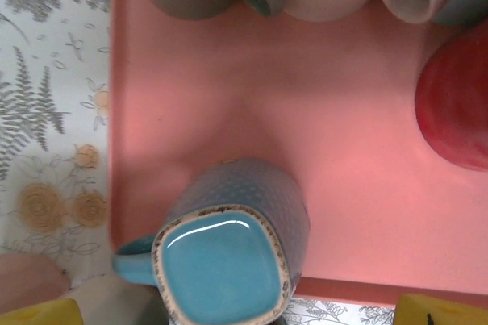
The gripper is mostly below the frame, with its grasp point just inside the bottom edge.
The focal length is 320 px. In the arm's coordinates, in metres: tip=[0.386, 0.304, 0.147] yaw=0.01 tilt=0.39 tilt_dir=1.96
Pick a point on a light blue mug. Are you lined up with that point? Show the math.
Light blue mug: pixel (223, 260)
Spot straight below the gripper: (246, 282)
Offset right in the image ≈ -0.009 m
Offset up in the image ≈ 0.009 m
Image right, in the arm's axes = (cos(yaw), sin(yaw)) = (cos(0.01), sin(0.01)) = (1.000, 0.010)
Image up, in the arm's axes = (-sin(yaw), cos(yaw)) = (-0.010, 1.000)
Move = offset right × image right + offset up × image up = -0.009 × (1.000, 0.010) + 0.009 × (-0.010, 1.000) = (-0.009, 0.009) m
New position = tip + move = (0.386, 0.304) + (-0.009, 0.009) = (0.377, 0.313) m
Length of the move = √((-0.009)² + 0.009²) = 0.013 m
Lined up (within 0.02 m)? 0.013 < 0.02, so yes
